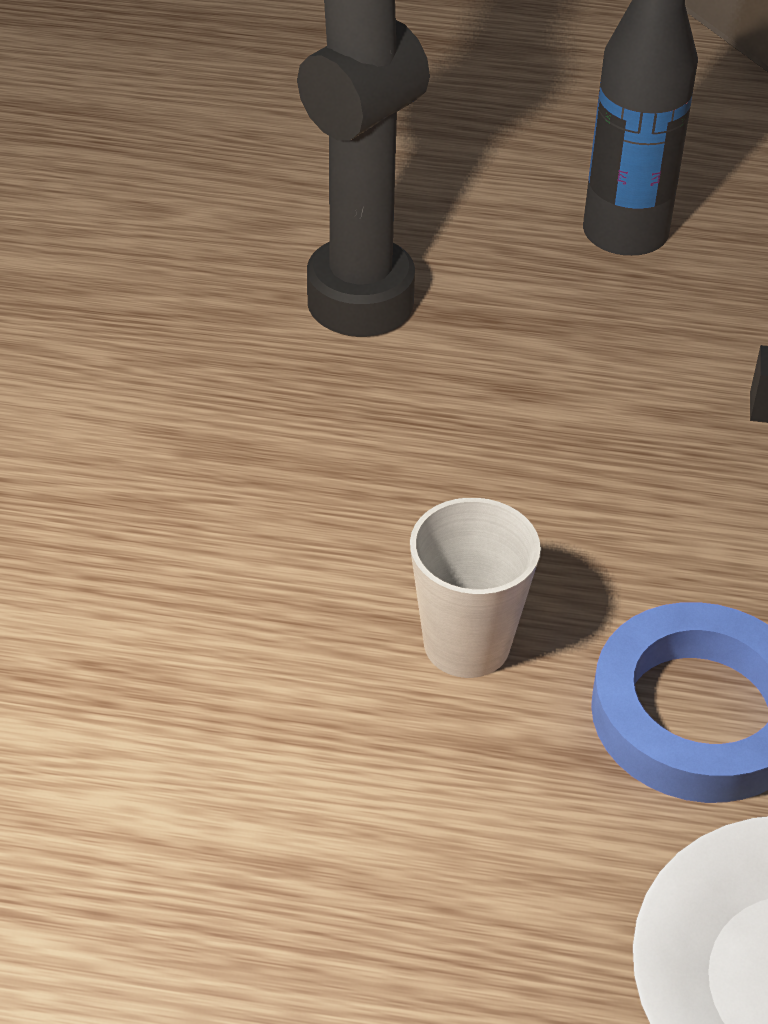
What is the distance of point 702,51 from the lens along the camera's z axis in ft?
4.697

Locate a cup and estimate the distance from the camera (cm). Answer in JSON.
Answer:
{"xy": [472, 560], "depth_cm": 100.6}

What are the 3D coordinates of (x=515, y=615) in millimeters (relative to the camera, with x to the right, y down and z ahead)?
(69, 55, 970)

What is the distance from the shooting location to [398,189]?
51.26 inches

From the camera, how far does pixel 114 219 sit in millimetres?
1272

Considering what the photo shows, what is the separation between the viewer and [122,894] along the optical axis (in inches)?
35.59

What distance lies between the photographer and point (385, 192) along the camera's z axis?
3.705 feet

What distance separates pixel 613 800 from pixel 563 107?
622 mm

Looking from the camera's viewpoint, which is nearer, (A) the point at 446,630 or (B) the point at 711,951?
(B) the point at 711,951

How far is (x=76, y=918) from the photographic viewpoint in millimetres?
894

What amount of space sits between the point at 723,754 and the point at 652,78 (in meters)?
0.450

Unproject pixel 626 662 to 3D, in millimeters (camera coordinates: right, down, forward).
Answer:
(129, 80, 980)

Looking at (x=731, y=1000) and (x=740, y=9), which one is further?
(x=740, y=9)

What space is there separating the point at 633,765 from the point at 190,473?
1.074 feet

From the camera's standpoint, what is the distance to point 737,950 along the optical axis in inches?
34.84

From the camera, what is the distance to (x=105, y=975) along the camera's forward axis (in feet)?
2.866

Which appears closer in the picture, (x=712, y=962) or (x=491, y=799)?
(x=712, y=962)

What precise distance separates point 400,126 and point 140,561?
1.505ft
